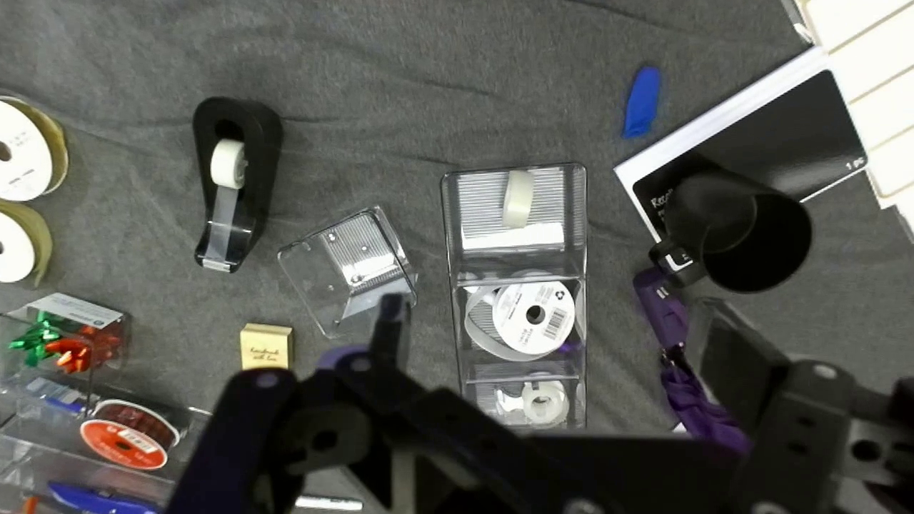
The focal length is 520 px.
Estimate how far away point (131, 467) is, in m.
0.642
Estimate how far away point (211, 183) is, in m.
0.488
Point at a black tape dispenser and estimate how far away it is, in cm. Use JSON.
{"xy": [235, 178], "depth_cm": 47.5}
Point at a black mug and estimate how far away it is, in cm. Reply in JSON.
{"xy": [742, 235], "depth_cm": 47.3}
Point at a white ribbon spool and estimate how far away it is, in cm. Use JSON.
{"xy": [534, 315], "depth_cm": 54.6}
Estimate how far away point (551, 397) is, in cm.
58.6
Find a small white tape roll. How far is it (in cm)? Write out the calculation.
Location: (519, 199)
Edges: (514, 227), (523, 170)
Apparent size = √((523 - 514)² + (227 - 170)²) = 58 px
Real size ≈ 5.4 cm
Depth = focal length × real size / apparent size = 520 × 5.4 / 58 = 48.4 cm
